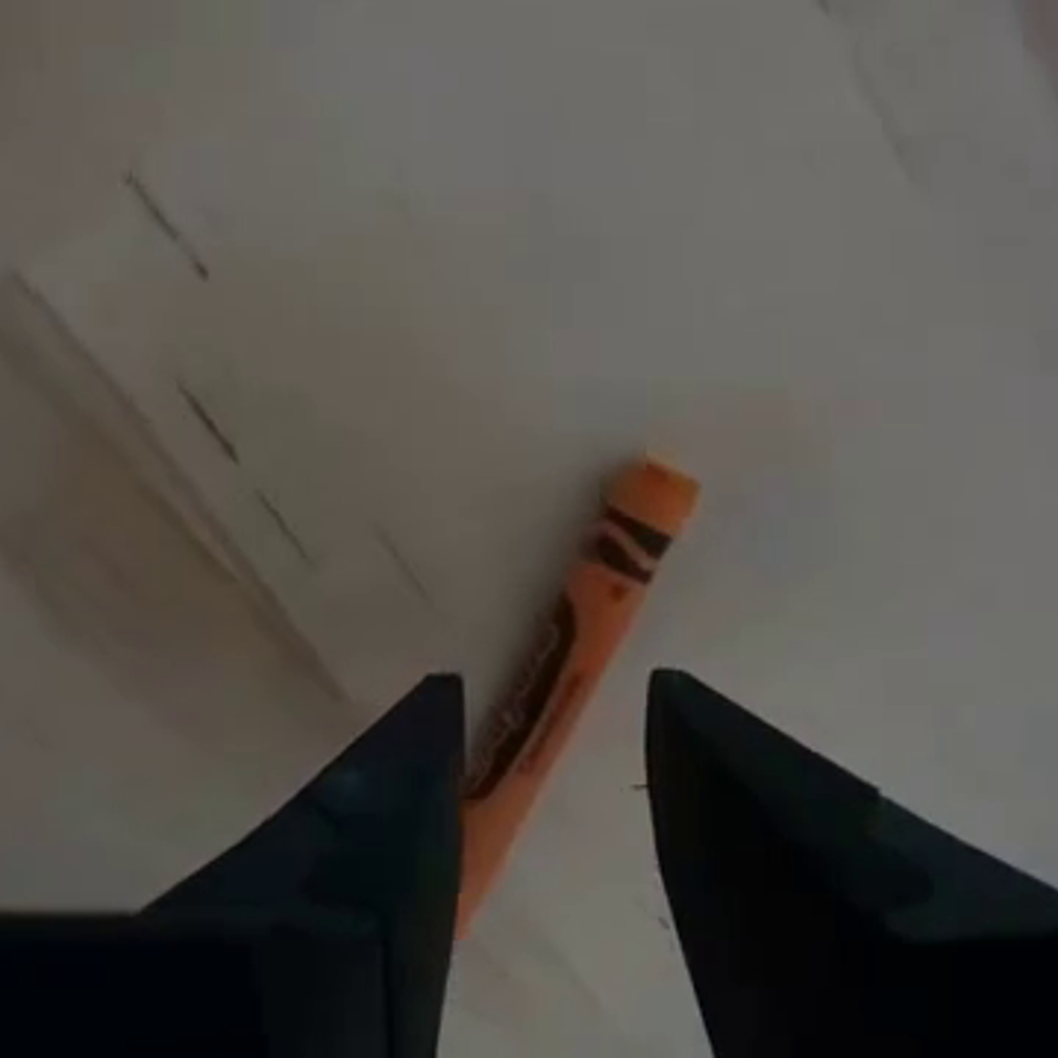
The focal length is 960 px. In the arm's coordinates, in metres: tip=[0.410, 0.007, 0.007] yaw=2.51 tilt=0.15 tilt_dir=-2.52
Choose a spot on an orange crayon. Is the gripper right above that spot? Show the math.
Orange crayon: pixel (583, 601)
Going straight down, the gripper lands at: (551, 669)
Offset right in the image: about 0.004 m
Offset up in the image: about 0.008 m
Image right, in the arm's axes = (cos(yaw), sin(yaw)) = (cos(2.51), sin(2.51)) = (-0.807, 0.590)
Image up, in the arm's axes = (-sin(yaw), cos(yaw)) = (-0.590, -0.807)
Move = offset right * image right + offset up * image up = 0.004 * (-0.807, 0.590) + 0.008 * (-0.590, -0.807) = (-0.008, -0.004) m
Goal = tip + move = (0.410, 0.007) + (-0.008, -0.004) = (0.402, 0.003) m
Length of the move = sqrt((-0.008)^2 + (-0.004)^2) = 0.009 m
Lined up (within 0.02 m)? 0.009 < 0.02, so yes
